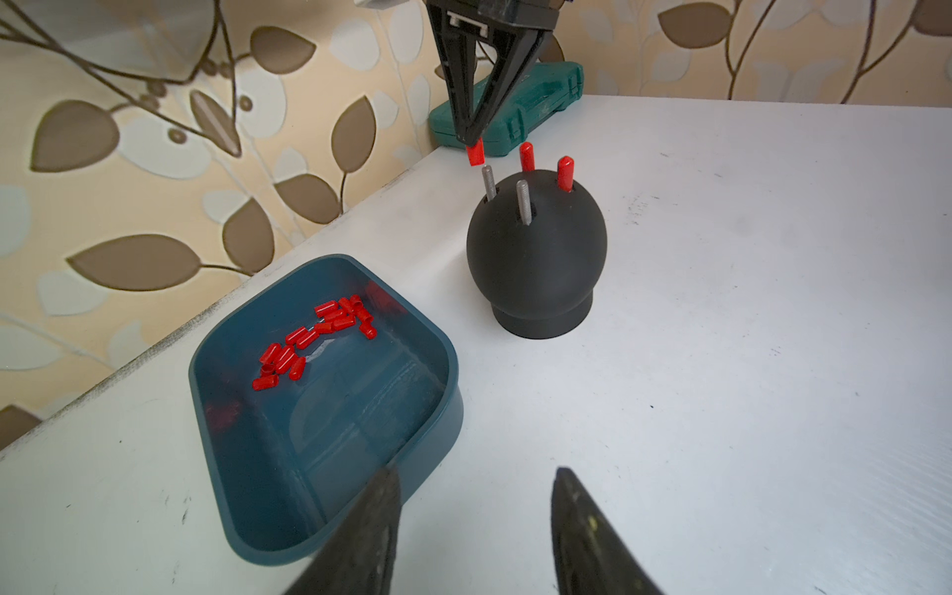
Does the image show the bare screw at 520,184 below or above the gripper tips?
above

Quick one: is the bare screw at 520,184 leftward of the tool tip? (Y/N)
N

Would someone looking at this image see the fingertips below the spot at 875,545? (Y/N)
N

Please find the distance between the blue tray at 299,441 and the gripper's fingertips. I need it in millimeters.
257mm

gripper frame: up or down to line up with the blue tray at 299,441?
down

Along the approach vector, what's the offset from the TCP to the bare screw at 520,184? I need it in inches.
6.6in

